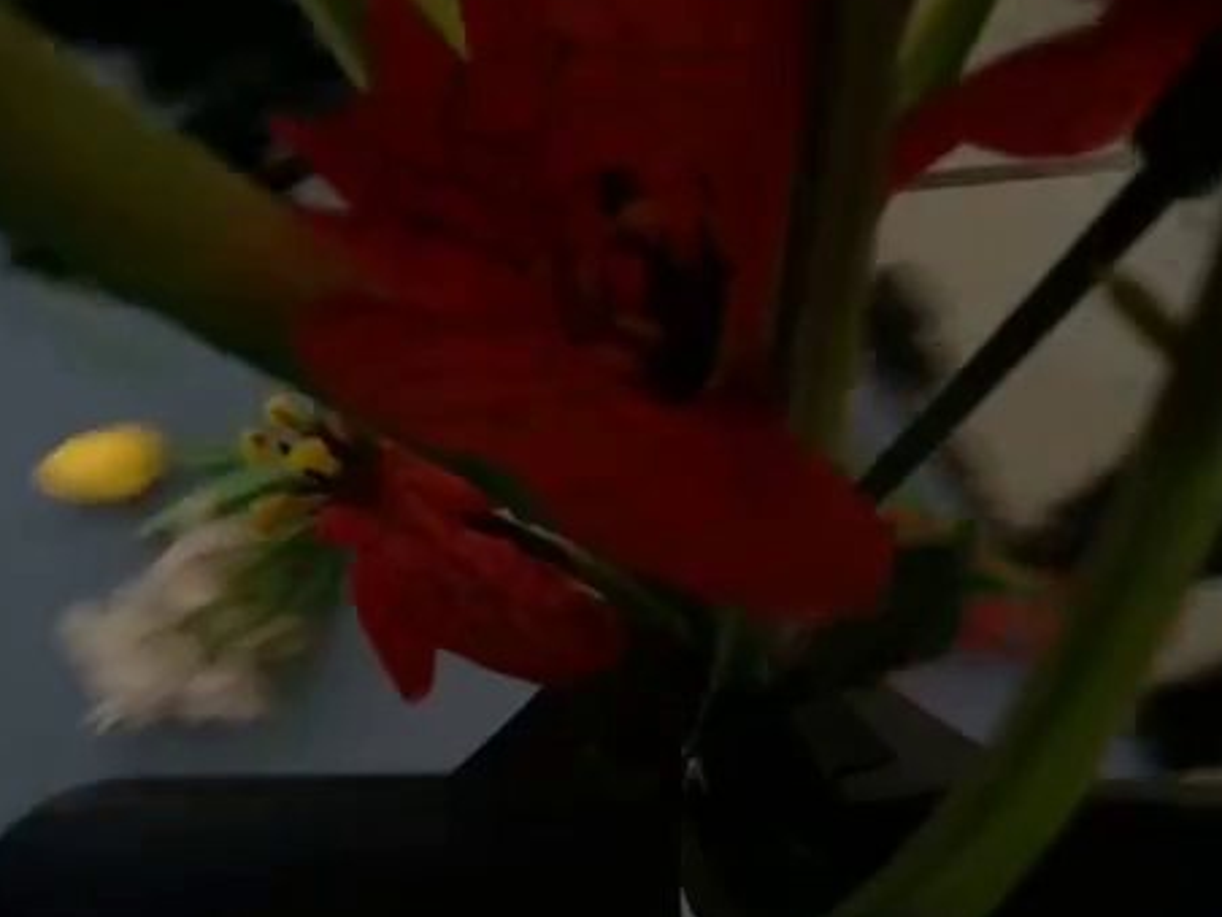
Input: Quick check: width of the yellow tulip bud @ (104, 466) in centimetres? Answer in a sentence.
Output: For the yellow tulip bud @ (104, 466), the width is 3.4 cm.
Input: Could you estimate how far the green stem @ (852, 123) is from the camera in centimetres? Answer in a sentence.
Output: The green stem @ (852, 123) is at a depth of 6.3 cm.
